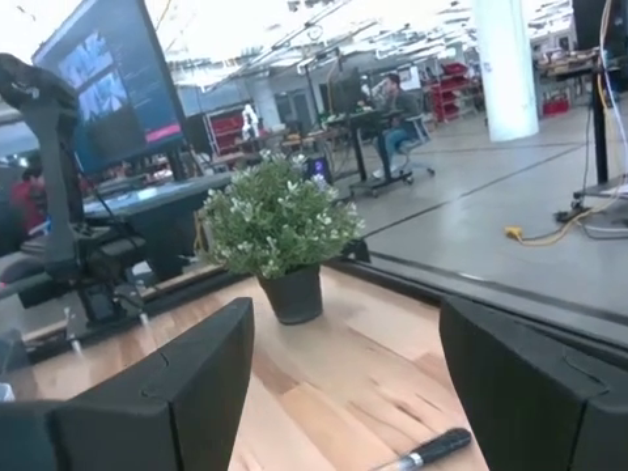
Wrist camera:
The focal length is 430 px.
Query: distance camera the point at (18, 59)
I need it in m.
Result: Approximately 0.61 meters.
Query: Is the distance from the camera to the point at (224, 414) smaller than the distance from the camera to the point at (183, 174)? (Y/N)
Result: Y.
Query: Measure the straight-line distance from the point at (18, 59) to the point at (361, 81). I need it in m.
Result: Approximately 4.74 meters.
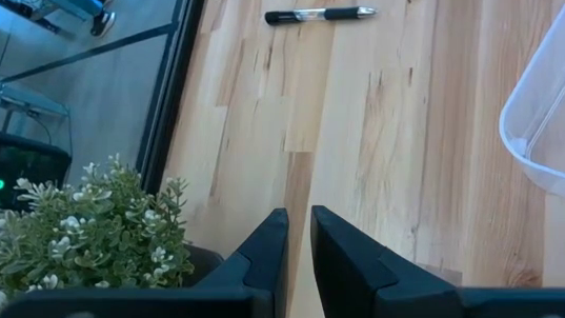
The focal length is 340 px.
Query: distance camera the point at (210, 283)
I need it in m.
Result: Approximately 0.06 meters.
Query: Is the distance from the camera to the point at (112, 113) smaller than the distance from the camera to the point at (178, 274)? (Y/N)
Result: N.
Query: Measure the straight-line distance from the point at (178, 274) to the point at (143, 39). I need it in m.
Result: Approximately 2.38 meters.
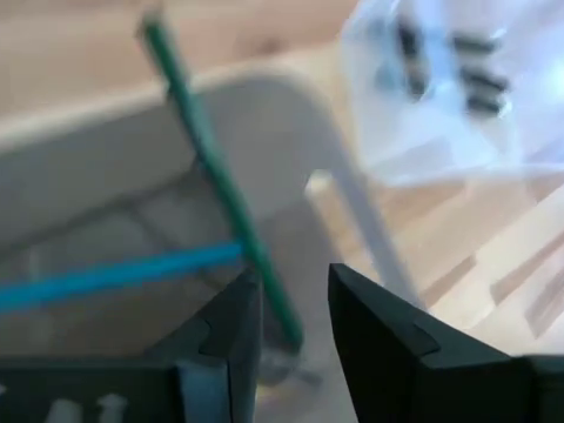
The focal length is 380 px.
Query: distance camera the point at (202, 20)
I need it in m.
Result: Approximately 0.22 meters.
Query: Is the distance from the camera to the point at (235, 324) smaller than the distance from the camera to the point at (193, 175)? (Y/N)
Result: Y.
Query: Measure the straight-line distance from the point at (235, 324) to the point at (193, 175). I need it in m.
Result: Approximately 0.15 meters.
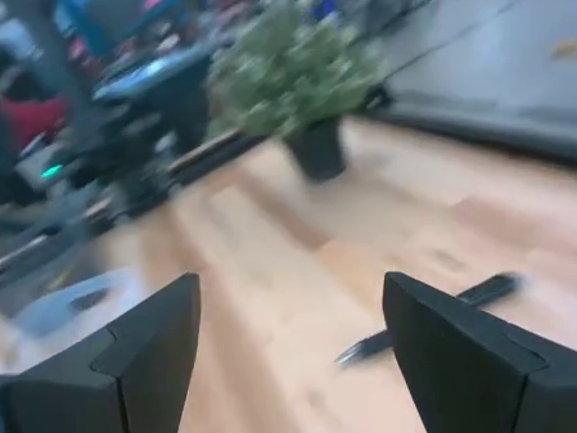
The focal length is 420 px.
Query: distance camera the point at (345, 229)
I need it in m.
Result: Approximately 0.45 meters.
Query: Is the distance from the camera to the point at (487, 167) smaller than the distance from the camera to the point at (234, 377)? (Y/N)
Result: N.
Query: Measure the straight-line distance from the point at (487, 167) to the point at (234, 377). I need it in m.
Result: Approximately 0.32 meters.
